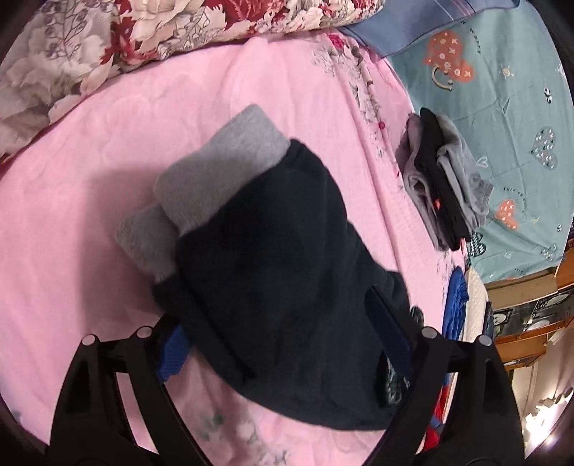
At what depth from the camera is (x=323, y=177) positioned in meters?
0.130

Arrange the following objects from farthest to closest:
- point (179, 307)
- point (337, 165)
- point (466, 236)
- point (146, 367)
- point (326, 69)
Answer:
point (466, 236) → point (326, 69) → point (337, 165) → point (179, 307) → point (146, 367)

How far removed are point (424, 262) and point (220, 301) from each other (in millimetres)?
431

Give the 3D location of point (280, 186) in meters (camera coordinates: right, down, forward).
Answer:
(-0.003, -0.020, 0.105)

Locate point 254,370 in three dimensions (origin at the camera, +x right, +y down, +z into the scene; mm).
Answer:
(-16, 69, 90)

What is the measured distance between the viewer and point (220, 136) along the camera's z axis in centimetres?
9.9

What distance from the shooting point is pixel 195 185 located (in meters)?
0.091

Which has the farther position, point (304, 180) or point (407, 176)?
point (407, 176)

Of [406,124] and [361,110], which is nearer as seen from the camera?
[361,110]

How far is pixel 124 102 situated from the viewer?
97 mm

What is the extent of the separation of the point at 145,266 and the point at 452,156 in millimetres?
419

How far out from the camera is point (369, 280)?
7.59 inches

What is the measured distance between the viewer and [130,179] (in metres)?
0.100

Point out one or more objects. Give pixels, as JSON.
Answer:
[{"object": "teal sheet", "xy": [502, 107]}, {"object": "pink bed sheet", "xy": [90, 200]}, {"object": "dark navy pants", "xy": [273, 272]}]

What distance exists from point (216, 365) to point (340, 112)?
31.0 centimetres

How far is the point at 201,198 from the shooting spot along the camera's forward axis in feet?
0.299

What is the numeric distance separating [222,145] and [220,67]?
11.9 centimetres

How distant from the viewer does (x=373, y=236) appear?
262 mm
